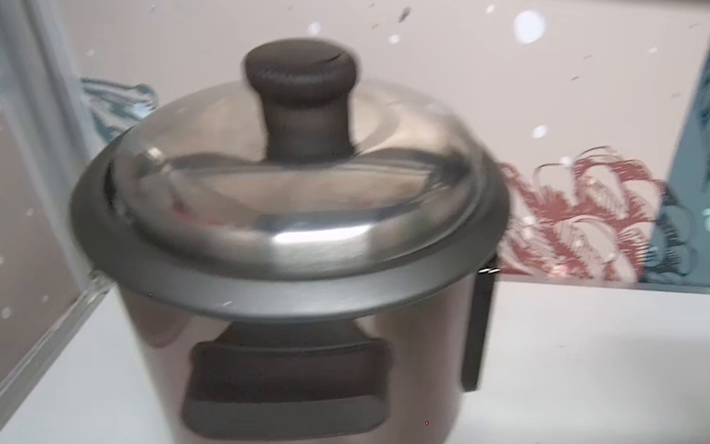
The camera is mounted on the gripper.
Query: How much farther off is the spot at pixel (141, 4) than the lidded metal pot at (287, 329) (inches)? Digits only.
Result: 10.5
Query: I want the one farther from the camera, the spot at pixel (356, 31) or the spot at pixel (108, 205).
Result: spot at pixel (356, 31)
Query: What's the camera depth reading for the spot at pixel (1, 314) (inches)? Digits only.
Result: 18.2
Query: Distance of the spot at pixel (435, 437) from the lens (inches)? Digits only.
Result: 11.2
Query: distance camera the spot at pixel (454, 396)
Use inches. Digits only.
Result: 11.5
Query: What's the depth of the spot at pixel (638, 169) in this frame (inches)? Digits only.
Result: 18.3
